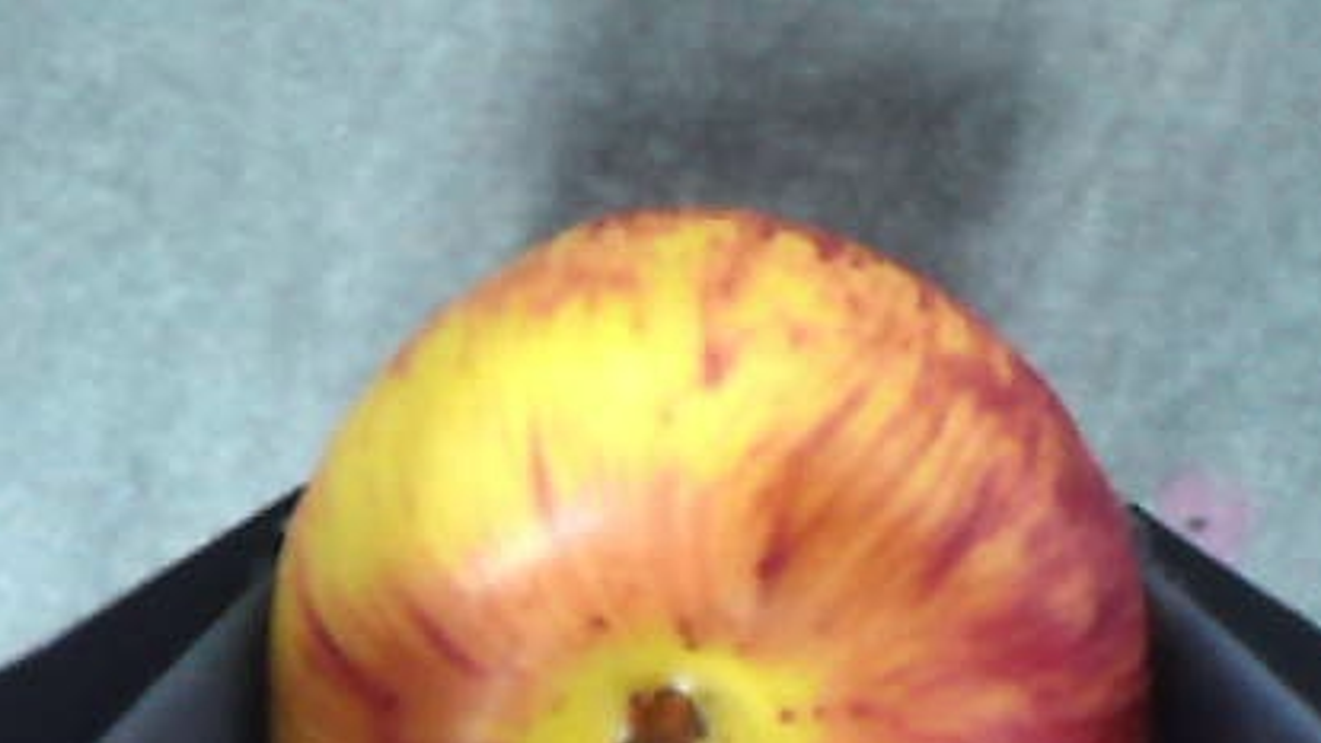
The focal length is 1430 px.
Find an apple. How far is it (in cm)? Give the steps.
Location: (709, 572)
Opposite edges: (276, 613), (1143, 613)
Span in pixels = 1143 - 276 = 867 px
Real span ≈ 5.9 cm
Distance = focal length · real span / span in pixels = 1430 · 5.9 / 867 = 9.7 cm
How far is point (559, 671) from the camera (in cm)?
8.9
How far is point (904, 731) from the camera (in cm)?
9.0
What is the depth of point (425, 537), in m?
0.090
